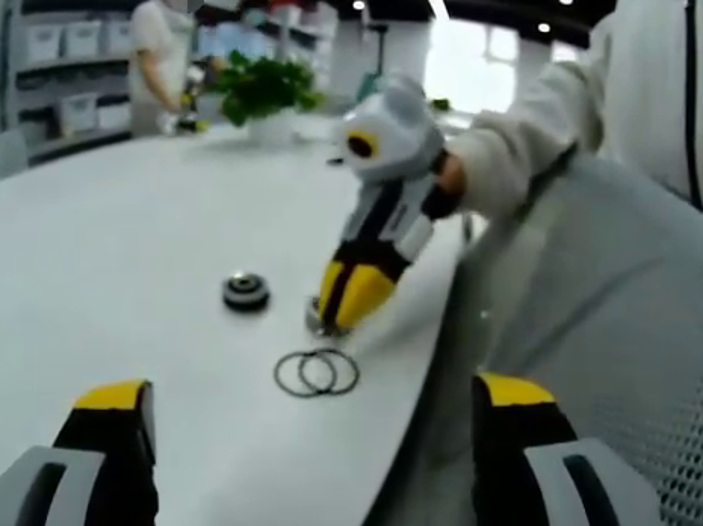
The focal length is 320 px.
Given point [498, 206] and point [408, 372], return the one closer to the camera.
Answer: point [408, 372]
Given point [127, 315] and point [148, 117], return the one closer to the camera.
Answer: point [127, 315]
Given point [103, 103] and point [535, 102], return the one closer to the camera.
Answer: point [535, 102]
